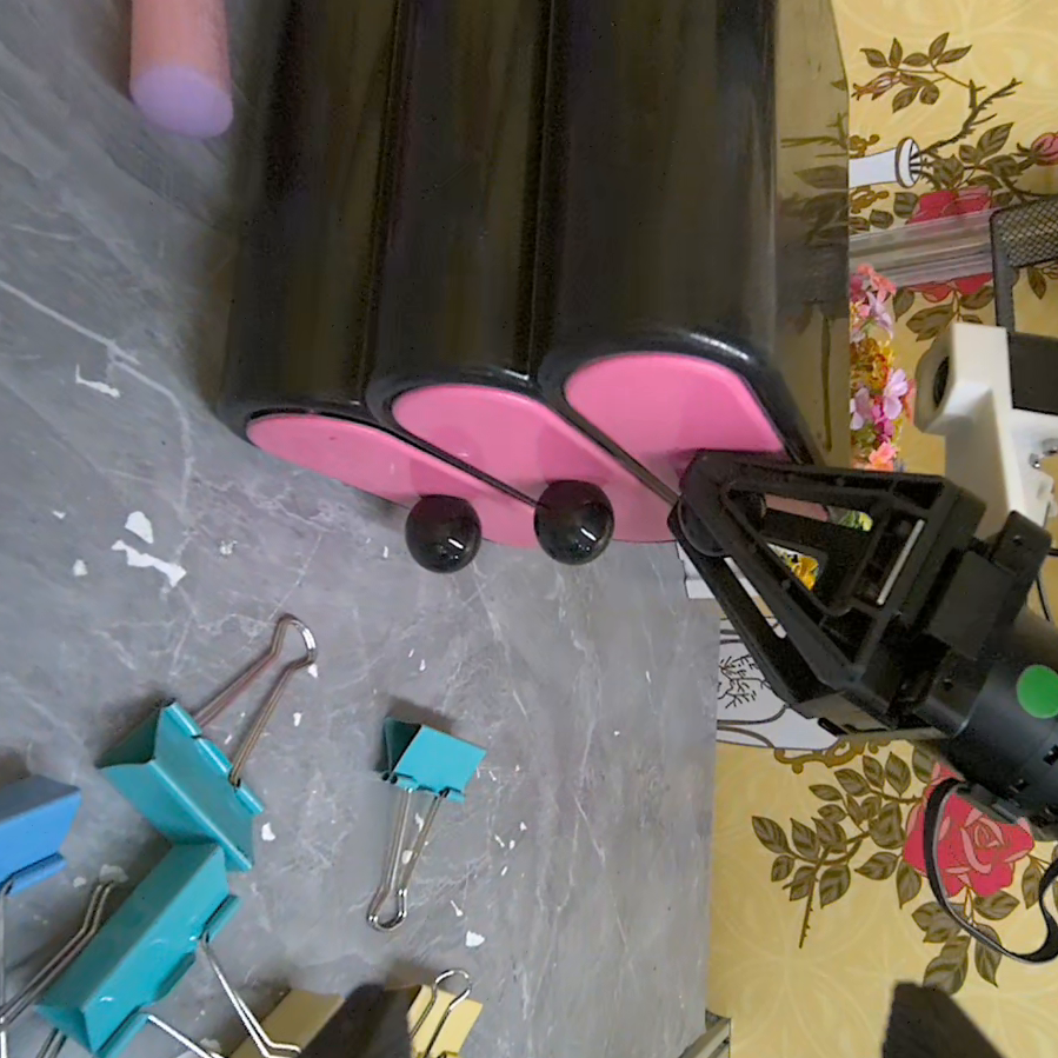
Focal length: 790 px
- Distance (the teal clip seen at (x=139, y=955), the black knob seen at (x=445, y=524)): 16.3 cm
- the teal clip seen at (x=139, y=955) real width: 2.7 cm
- nearer the camera, the black knob seen at (x=445, y=524) or the teal clip seen at (x=139, y=955): The teal clip
